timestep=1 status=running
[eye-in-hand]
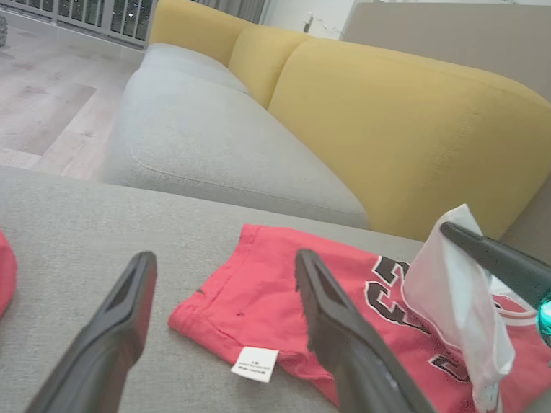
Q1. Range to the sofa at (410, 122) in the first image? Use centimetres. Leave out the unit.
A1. 84.8

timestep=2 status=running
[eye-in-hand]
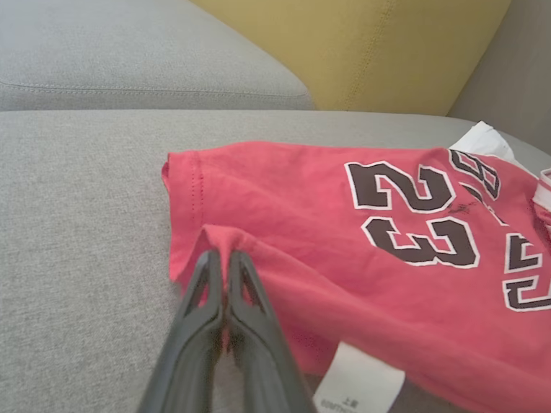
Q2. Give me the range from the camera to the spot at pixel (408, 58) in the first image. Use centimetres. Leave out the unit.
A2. 100.2

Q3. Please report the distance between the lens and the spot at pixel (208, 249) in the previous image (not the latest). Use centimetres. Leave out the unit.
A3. 35.7

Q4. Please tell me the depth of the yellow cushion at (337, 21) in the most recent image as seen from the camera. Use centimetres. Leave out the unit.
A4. 68.8

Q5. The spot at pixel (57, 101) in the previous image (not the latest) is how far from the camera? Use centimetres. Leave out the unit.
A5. 170.8

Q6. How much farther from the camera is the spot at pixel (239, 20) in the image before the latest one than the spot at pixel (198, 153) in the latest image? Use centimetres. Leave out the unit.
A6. 257.4

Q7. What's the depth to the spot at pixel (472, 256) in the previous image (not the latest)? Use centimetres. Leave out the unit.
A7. 28.3

